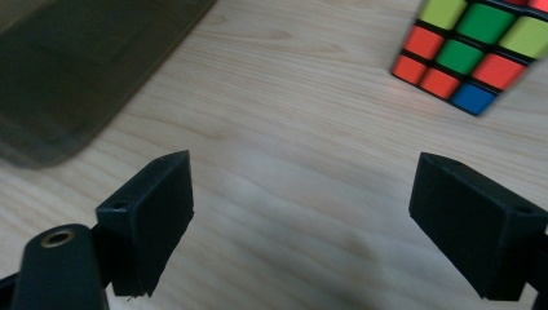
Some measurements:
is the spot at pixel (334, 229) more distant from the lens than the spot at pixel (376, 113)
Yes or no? No
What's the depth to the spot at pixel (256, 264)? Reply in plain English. Around 116 millimeters.
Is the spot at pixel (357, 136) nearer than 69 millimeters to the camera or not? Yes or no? No
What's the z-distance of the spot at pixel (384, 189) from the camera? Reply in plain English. About 133 millimeters.
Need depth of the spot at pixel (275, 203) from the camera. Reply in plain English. 130 millimeters, roughly.
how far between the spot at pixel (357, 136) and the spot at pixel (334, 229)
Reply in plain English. 53 millimeters
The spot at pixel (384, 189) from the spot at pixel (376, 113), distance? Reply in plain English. Just about 47 millimeters.
